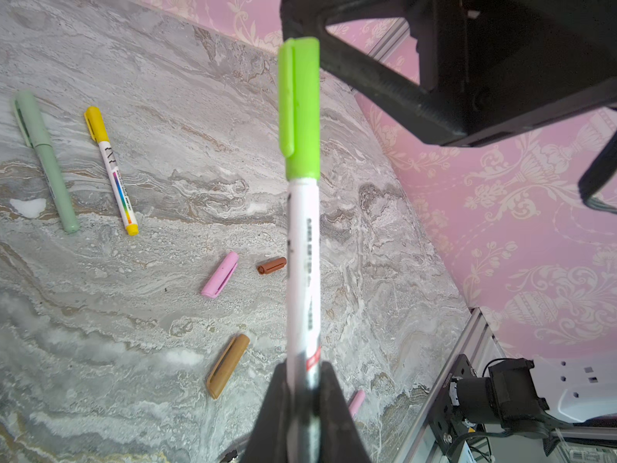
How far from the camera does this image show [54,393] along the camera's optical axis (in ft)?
0.612

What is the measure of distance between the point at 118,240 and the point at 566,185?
812 millimetres

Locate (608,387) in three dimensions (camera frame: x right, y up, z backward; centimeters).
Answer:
(34.6, -16.7, -30.6)

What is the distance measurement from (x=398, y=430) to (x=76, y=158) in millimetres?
498

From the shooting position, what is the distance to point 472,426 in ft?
1.455

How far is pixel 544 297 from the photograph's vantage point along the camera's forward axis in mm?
622

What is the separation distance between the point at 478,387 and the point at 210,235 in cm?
48.0

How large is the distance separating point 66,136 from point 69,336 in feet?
0.603

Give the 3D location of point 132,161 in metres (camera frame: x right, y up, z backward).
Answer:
(-0.197, 0.073, -0.288)

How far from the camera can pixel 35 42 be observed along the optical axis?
0.902 ft

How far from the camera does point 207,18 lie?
48.3 cm

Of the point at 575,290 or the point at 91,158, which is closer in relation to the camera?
the point at 91,158

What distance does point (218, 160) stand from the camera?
0.364m

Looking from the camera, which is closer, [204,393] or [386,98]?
[386,98]

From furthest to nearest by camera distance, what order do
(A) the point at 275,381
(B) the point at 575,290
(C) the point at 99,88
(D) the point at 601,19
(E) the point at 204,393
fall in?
(B) the point at 575,290
(C) the point at 99,88
(E) the point at 204,393
(A) the point at 275,381
(D) the point at 601,19

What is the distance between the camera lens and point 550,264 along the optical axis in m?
0.604

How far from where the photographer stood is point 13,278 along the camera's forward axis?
19.6 centimetres
